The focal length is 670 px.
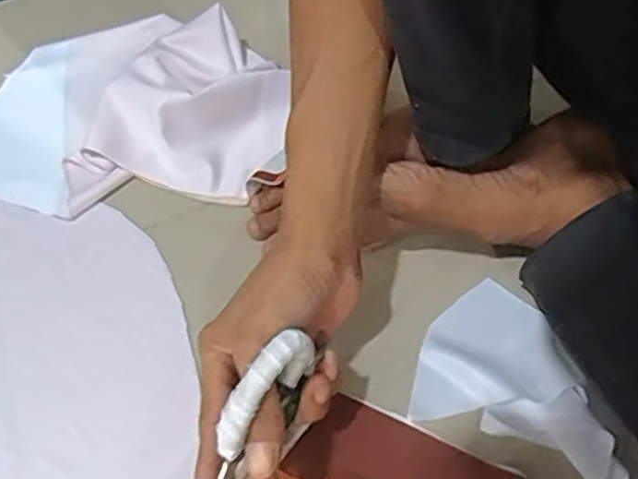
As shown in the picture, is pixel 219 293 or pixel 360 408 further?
pixel 219 293

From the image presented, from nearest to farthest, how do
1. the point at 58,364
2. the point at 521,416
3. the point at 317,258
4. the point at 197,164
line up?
the point at 317,258, the point at 521,416, the point at 58,364, the point at 197,164

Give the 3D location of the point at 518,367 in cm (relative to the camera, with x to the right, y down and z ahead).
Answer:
(12.7, 8.1, 42.6)

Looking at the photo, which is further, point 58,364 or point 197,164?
point 197,164

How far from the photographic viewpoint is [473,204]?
1.403ft

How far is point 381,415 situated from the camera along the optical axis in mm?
419

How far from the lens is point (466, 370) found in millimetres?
424

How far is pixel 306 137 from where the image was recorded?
0.379 meters

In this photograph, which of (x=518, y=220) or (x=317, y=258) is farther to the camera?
(x=518, y=220)

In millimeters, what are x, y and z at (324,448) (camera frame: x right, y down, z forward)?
(3, 125, 410)

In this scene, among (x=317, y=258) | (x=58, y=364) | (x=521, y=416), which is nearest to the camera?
(x=317, y=258)

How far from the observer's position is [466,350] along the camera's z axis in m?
0.436

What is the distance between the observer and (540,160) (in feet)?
1.477

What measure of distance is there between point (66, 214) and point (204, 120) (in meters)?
0.128

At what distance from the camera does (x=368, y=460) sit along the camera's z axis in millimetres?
406

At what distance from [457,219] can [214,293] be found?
7.00 inches

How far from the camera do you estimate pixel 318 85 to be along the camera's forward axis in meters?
0.380

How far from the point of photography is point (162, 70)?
1.800 ft

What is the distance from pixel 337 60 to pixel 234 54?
20.9 cm

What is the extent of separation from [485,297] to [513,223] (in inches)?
2.29

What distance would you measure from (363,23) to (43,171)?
0.308m

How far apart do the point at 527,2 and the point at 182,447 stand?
321 mm

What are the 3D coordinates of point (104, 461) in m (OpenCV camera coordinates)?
(-0.131, 0.135, 0.423)
